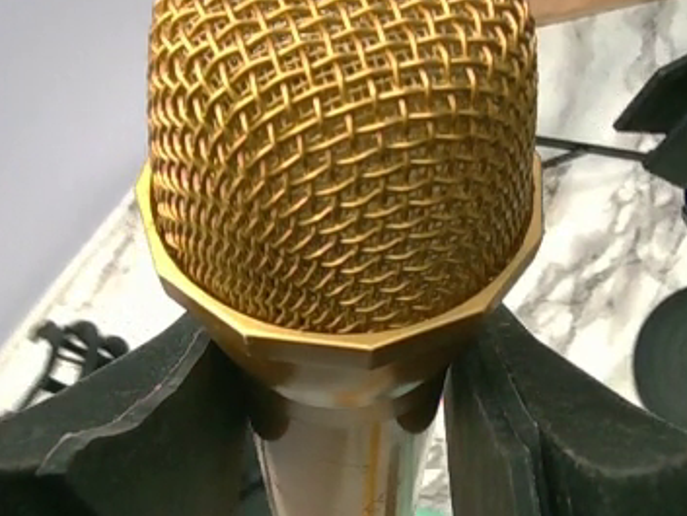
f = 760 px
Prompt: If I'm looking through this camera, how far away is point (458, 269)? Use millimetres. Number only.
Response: 89

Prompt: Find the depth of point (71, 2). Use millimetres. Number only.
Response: 617

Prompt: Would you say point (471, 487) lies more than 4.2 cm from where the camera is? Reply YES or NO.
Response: YES

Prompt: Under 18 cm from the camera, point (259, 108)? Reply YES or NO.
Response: YES

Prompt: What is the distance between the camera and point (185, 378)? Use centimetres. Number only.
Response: 9.5

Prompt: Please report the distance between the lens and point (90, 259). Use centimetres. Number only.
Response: 75.0

